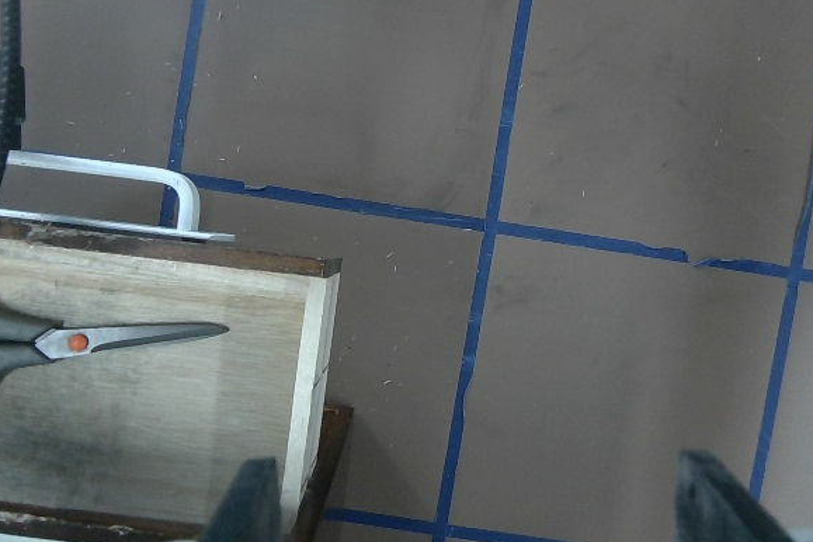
The lateral move that lines the hand up with the scissors at [10, 339] is 215mm to the left.
Moving straight along its axis, the tool tip reaches the level of the scissors at [10, 339] after 154mm.
